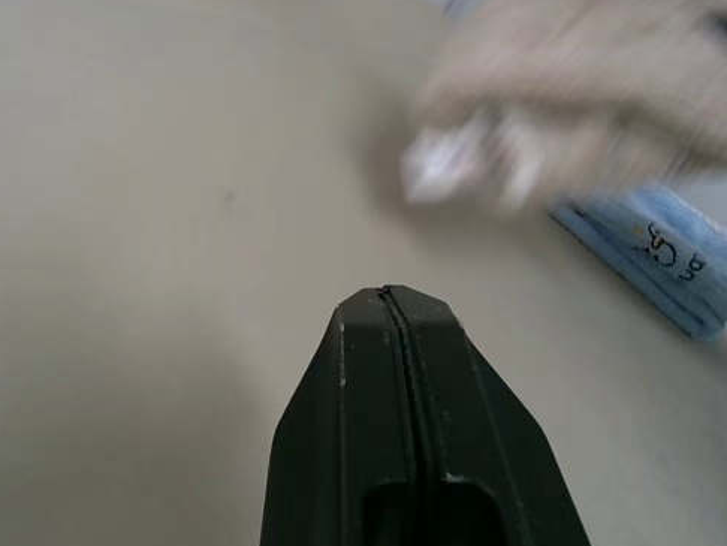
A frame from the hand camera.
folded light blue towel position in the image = (673, 249)
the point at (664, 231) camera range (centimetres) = 42.2
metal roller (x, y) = not found
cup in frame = no
